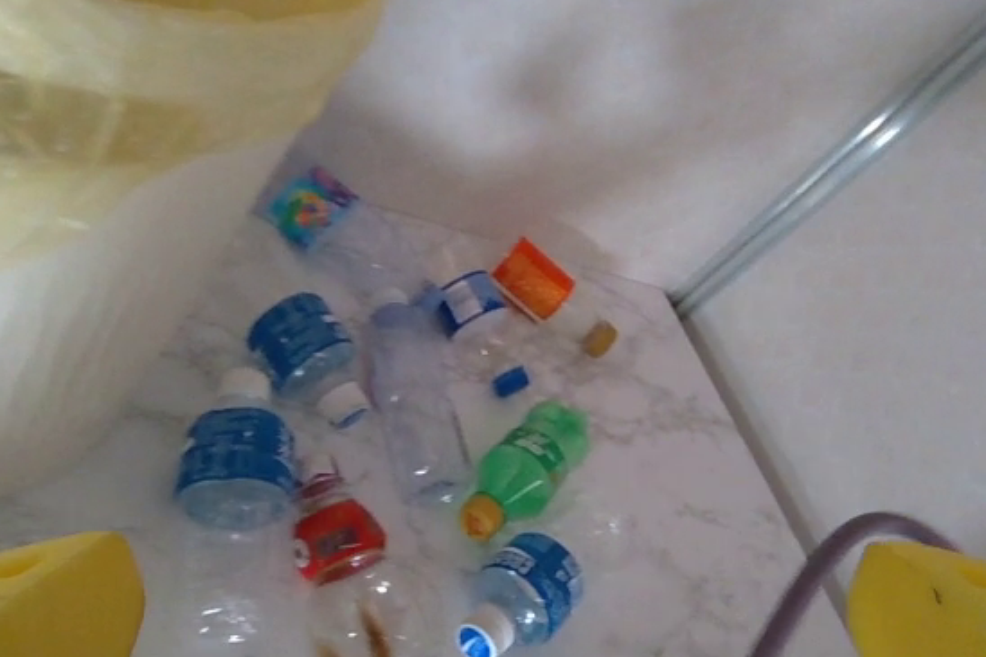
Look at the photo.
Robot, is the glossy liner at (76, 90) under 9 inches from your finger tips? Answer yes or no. Yes.
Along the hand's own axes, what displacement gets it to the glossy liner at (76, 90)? Left: 4.2 inches; up: 1.7 inches; forward: 4.5 inches.
